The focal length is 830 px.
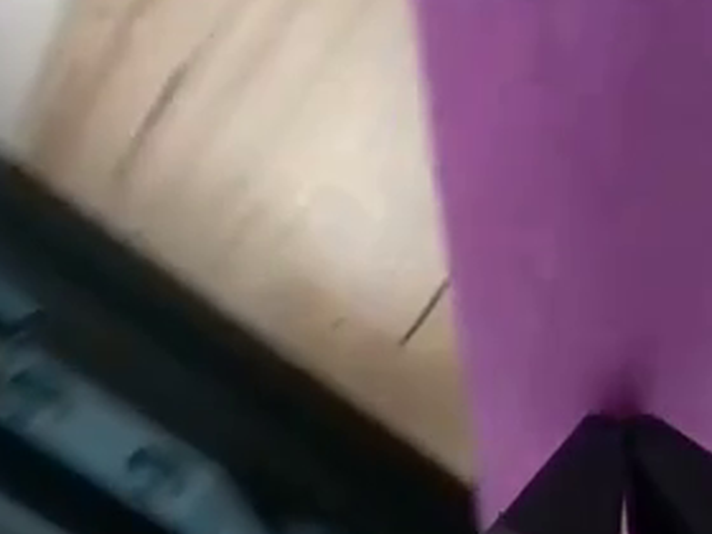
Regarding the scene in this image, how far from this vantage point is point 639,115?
0.324ft

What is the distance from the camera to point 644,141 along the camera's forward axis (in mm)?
100

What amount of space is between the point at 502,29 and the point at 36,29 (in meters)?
0.071

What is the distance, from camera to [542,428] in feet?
0.415

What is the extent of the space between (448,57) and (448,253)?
29mm

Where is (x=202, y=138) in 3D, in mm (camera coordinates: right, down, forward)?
(-22, -19, 132)

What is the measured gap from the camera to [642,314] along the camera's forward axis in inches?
4.37

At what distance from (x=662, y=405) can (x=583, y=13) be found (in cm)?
5.7

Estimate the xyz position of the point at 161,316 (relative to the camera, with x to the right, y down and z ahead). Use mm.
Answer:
(-29, 8, 139)

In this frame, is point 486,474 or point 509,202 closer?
point 509,202

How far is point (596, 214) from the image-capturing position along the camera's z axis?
10.7 centimetres

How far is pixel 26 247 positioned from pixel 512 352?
0.244 feet

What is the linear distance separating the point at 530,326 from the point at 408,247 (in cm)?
2.2

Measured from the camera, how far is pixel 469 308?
0.124 meters

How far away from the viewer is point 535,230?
112 mm

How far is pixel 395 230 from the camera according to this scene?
0.124 meters

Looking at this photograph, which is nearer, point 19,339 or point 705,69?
point 705,69

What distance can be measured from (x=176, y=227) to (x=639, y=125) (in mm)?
77

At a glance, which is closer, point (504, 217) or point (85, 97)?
point (504, 217)

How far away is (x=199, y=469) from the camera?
131mm

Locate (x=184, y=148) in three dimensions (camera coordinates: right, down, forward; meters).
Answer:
(-0.025, -0.018, 0.134)
